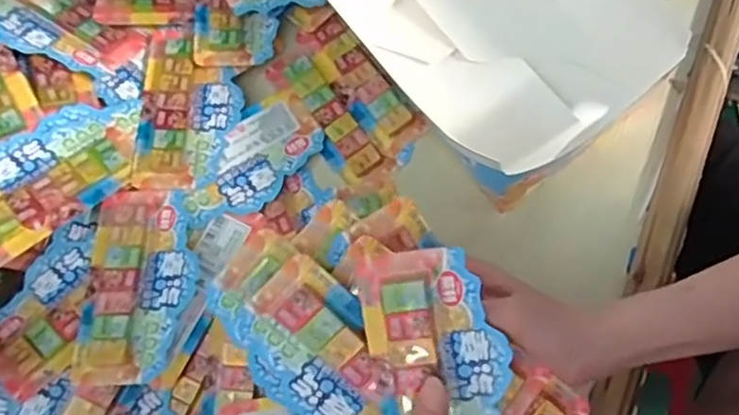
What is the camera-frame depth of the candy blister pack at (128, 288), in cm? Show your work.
Edge pixels: (157, 191), (122, 387)
Actual size parallel to the image plane ~ 14.5 cm
Apparent size = sqrt((157 - 122)**2 + (387 - 191)**2) = 199 px
Focal length ~ 650 px
Depth = focal length * actual size / apparent size = 650 * 14.5 / 199 = 47.4 cm
